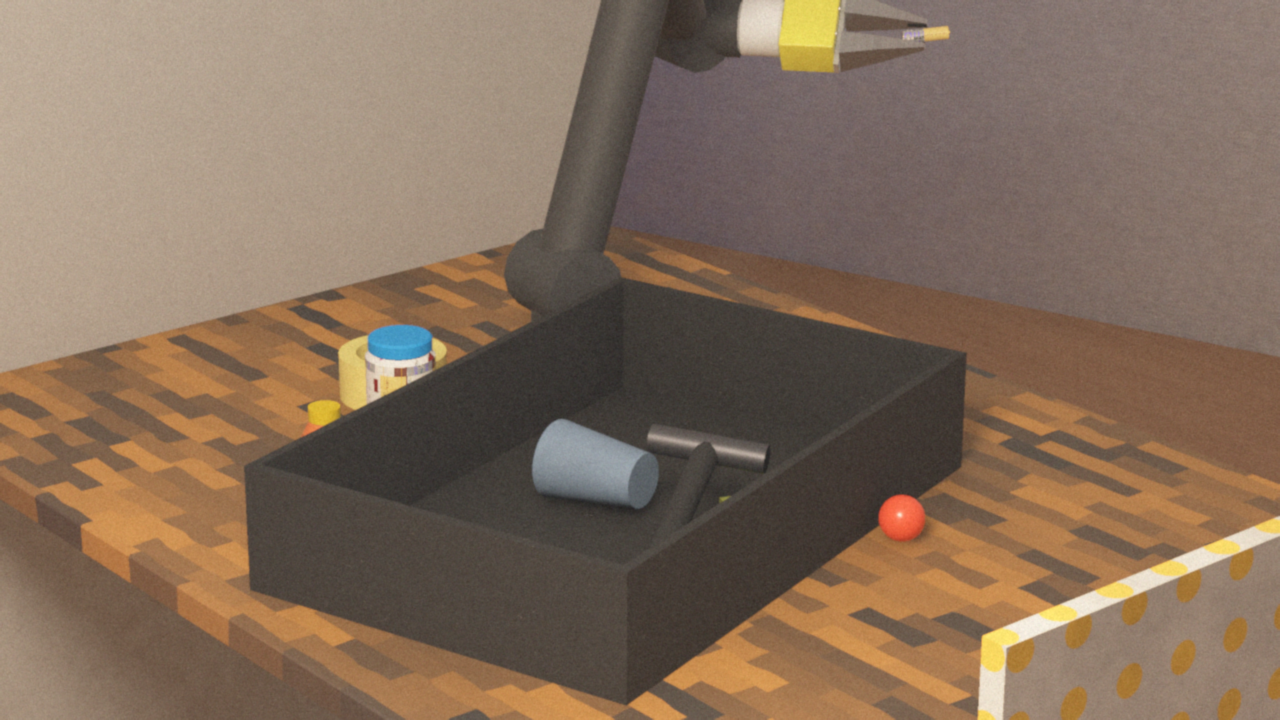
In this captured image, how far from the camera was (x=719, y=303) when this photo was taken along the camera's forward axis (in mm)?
2955

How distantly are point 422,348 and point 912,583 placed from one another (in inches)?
20.93

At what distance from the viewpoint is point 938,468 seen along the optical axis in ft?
9.260

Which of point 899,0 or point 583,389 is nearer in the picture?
point 583,389

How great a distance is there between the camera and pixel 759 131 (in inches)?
212.01

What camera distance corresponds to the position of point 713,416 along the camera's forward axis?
9.778 ft

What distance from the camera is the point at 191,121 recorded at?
10.371 ft

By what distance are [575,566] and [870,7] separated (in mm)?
1056

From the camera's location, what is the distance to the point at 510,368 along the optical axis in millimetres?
2866

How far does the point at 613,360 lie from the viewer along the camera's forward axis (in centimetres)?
302.8

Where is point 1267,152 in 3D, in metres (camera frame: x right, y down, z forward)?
(1.046, -0.346, 4.877)

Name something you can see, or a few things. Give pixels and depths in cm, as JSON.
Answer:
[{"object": "cup", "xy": [592, 467], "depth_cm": 272.2}, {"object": "battery", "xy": [927, 34], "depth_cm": 320.7}]

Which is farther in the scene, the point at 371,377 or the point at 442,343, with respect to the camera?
the point at 442,343

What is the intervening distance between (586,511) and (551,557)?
36.4 cm

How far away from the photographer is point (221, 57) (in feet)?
10.377

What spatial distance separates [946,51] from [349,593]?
281.8cm

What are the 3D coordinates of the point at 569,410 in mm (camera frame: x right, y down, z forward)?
(-72, 51, 2975)

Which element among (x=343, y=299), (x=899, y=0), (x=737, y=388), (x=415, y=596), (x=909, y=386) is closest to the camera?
(x=415, y=596)
